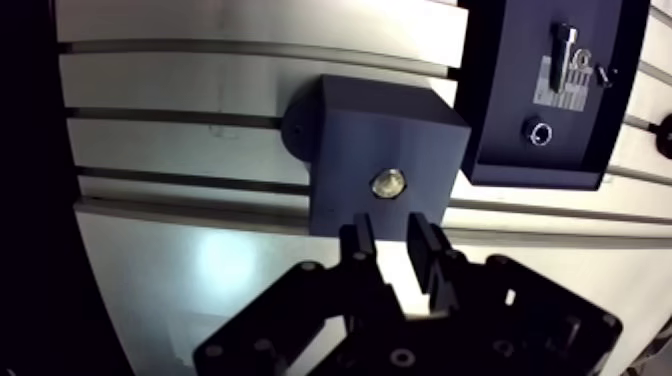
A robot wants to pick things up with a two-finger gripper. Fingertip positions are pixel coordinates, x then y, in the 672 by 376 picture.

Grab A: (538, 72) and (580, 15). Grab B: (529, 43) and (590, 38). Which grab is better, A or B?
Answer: B

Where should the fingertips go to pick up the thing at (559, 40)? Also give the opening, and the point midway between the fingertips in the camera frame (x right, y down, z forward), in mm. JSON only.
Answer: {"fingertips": [[542, 56], [581, 58]], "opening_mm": 36, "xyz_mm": [167, -94, 217]}

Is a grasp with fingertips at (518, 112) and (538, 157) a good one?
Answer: No

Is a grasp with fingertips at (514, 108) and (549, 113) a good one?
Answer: No

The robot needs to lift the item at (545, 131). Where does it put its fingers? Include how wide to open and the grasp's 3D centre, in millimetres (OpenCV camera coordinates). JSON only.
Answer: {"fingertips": [[509, 121], [560, 139]], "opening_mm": 51, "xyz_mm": [156, -44, 245]}

